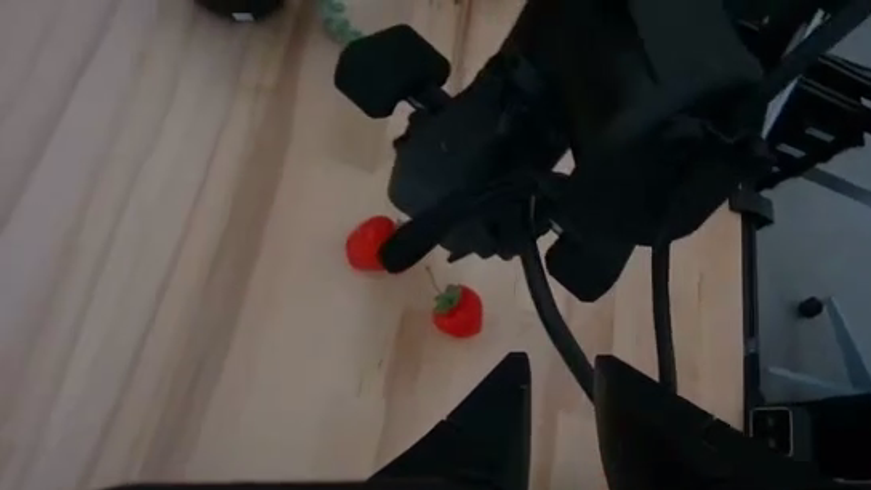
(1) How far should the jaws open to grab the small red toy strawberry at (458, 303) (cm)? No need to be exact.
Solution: 4 cm
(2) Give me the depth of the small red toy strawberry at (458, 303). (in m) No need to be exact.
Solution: 0.39 m
